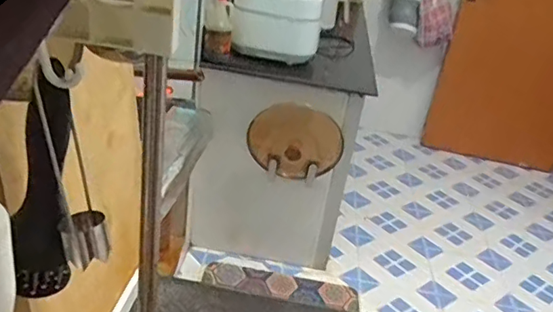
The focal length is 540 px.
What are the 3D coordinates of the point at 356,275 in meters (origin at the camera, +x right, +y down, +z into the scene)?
(0.324, 0.480, 2.161)

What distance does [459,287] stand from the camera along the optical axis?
2.114 m

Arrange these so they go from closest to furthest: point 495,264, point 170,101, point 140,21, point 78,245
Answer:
point 140,21 → point 78,245 → point 170,101 → point 495,264

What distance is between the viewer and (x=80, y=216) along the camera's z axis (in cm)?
41.0

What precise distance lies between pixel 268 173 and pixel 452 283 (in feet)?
2.844

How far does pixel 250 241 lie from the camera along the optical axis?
2.112 meters

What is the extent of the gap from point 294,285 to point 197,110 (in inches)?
29.26

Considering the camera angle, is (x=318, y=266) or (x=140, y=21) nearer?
(x=140, y=21)

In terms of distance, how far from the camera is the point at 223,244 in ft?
6.932

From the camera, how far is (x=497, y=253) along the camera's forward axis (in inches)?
93.85

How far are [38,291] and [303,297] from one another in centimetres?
165.0

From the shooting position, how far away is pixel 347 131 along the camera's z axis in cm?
194.1

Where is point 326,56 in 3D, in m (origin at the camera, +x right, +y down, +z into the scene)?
(0.218, -0.435, 2.347)

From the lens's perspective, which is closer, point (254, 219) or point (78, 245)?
point (78, 245)

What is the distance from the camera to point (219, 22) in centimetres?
177.4

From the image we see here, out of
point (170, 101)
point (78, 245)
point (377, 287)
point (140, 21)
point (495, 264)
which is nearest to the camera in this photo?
point (140, 21)

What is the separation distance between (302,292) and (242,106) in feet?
2.404

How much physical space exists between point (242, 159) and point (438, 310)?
2.987 feet

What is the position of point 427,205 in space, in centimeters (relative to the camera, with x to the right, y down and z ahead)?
(75.8, 25.0, 269.3)

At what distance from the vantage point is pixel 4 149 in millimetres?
425

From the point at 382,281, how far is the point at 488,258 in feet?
1.876

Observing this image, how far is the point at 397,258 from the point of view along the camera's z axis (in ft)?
7.330

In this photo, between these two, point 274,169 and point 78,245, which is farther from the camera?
point 274,169
